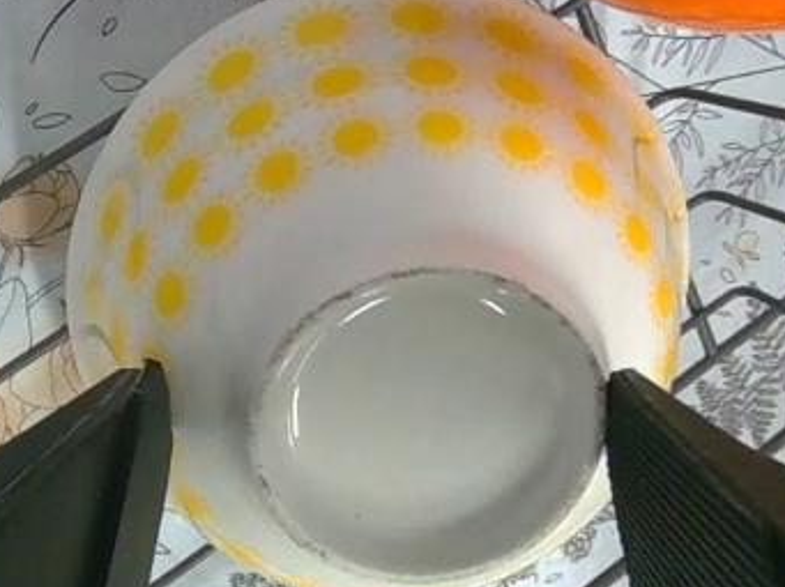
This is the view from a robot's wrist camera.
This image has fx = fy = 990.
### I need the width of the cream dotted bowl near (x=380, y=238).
Somewhere near 94 mm.

